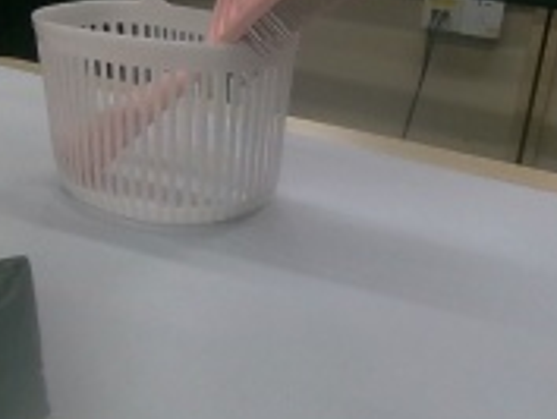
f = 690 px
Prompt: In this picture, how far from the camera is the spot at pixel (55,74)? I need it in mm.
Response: 343

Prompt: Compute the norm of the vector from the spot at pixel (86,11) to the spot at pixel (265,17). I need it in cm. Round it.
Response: 13

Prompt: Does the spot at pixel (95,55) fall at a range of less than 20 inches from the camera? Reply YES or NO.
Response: YES.

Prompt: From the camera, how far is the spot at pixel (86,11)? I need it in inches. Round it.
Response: 16

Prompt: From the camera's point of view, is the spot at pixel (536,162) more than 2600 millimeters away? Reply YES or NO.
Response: NO.

